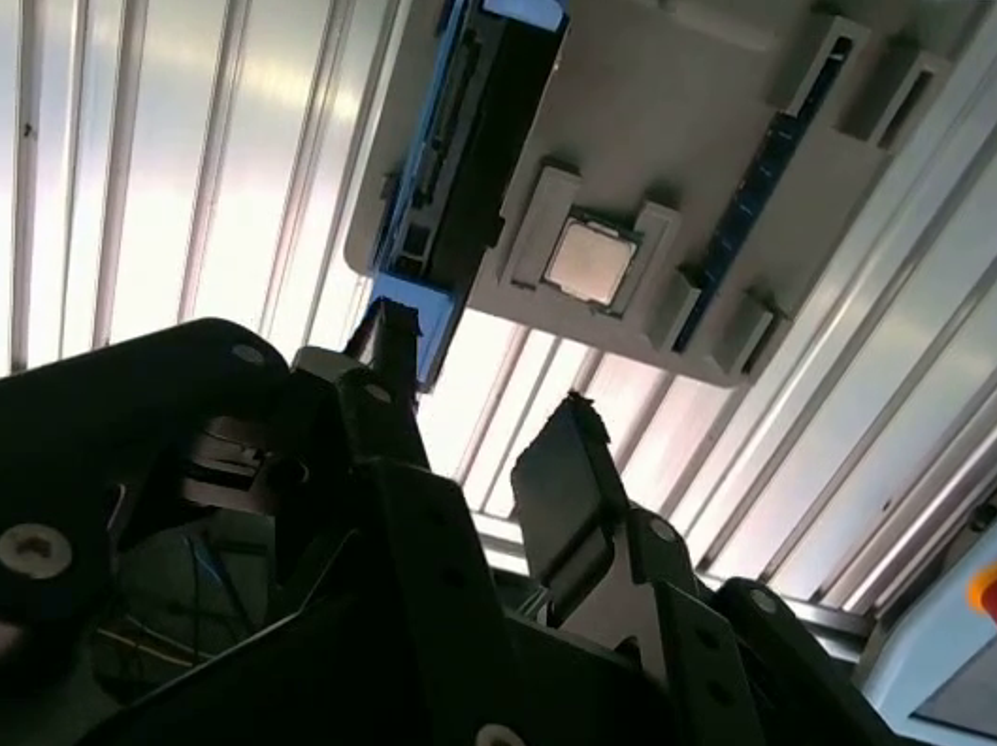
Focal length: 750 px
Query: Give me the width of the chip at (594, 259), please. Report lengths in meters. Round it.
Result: In reality, the chip at (594, 259) is 0.03 meters wide.
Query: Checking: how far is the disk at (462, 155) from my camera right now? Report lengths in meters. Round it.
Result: The depth of the disk at (462, 155) is 0.18 meters.
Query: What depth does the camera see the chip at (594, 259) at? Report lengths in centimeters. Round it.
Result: The estimated depth of the chip at (594, 259) from the camera is 33 centimeters.
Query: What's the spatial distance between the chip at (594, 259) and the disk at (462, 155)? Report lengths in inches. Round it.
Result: The direct distance between the chip at (594, 259) and the disk at (462, 155) works out to 7 inches.
